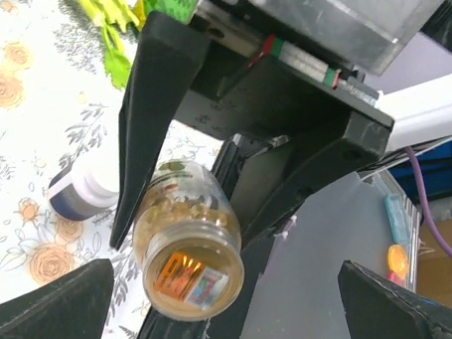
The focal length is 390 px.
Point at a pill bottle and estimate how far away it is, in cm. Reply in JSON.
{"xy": [188, 239], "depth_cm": 14.6}
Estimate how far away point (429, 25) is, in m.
0.091
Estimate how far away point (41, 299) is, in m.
0.099
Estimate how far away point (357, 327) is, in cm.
13.1
